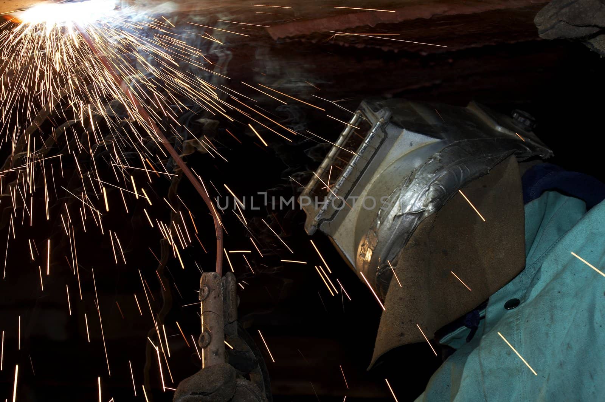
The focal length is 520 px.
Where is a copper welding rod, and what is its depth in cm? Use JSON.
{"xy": [163, 142], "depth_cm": 64.0}
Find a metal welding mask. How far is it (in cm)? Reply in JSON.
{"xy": [417, 191], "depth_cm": 57.2}
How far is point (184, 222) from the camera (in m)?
0.893
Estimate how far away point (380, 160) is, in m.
0.639
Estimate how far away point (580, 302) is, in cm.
47.7
